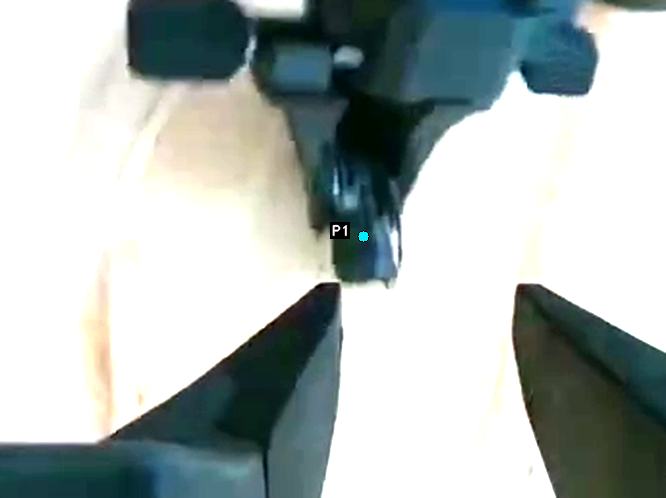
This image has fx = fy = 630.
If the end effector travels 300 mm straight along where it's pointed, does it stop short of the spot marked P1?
No
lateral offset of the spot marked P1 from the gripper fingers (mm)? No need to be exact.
left: 20
